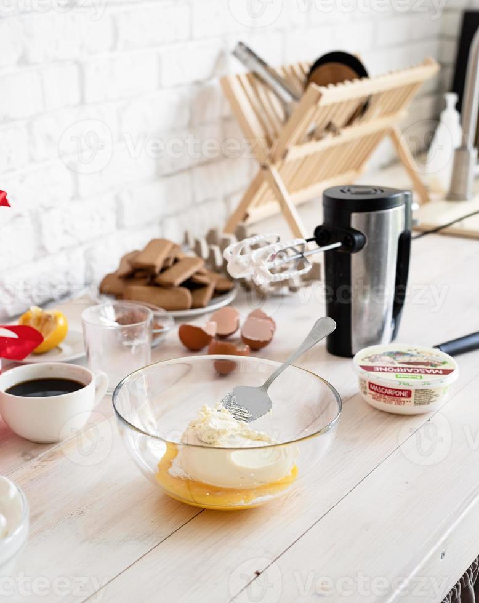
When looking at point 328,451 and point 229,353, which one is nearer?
point 328,451

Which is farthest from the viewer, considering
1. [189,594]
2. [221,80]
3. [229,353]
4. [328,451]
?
[221,80]

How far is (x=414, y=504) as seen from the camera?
0.74m

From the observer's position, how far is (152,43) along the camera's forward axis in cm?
138

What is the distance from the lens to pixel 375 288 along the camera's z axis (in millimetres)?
1033

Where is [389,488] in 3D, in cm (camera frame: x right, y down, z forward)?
(15, 19, 76)

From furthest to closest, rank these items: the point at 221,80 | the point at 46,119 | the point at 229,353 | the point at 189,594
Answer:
1. the point at 221,80
2. the point at 46,119
3. the point at 229,353
4. the point at 189,594

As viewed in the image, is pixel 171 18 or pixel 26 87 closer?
pixel 26 87

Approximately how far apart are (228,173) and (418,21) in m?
0.85

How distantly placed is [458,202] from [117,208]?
833mm

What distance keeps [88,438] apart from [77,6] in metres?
0.72

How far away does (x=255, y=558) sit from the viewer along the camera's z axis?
661 millimetres

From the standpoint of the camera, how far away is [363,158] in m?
1.84

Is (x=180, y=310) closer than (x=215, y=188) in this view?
Yes

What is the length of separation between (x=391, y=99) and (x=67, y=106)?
0.79 m

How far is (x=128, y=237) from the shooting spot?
1436 mm

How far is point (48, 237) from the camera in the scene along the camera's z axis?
4.18ft

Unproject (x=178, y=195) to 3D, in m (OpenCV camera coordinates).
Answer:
(-0.12, -0.21, 1.53)

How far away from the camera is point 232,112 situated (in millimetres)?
1604

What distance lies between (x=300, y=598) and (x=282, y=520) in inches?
4.1

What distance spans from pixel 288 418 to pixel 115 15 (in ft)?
2.64

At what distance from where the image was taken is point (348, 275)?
103 centimetres

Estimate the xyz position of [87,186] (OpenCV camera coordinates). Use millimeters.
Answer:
(-262, -199, 1322)
